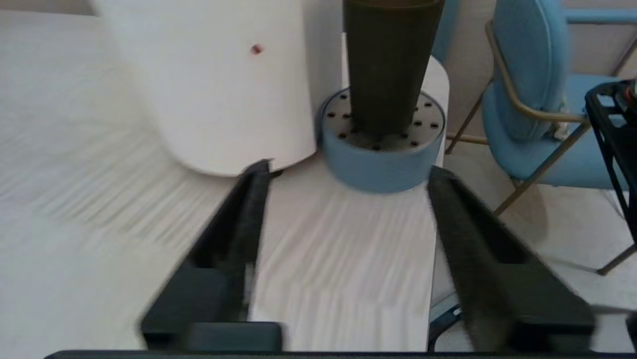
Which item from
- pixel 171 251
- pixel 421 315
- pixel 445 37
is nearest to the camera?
pixel 421 315

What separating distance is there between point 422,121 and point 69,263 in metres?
0.35

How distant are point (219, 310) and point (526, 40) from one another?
0.82m

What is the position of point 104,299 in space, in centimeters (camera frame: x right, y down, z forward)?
(-17.4, 9.4, 26.2)

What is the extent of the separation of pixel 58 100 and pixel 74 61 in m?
0.14

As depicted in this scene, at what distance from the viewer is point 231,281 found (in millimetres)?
78

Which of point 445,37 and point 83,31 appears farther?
point 445,37

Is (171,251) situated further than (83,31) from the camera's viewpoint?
No

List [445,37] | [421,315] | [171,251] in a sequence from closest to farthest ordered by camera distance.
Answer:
[421,315] < [171,251] < [445,37]

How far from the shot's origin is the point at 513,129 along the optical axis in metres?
0.80

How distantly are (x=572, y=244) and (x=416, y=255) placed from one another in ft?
3.60

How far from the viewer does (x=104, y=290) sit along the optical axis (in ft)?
0.88

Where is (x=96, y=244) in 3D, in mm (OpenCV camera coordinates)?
(-210, 57, 304)

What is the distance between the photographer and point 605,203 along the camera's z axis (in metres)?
1.16

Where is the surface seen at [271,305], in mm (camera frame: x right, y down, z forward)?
(-36, 94, 250)

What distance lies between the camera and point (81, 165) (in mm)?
390

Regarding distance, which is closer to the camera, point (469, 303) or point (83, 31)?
point (469, 303)

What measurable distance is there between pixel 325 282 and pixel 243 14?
210 millimetres

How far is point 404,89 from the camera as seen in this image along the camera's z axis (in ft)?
0.91

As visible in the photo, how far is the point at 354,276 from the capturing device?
262 millimetres

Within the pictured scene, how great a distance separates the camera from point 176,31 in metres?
0.23

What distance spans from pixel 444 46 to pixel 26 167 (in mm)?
1192

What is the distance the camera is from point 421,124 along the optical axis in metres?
0.32
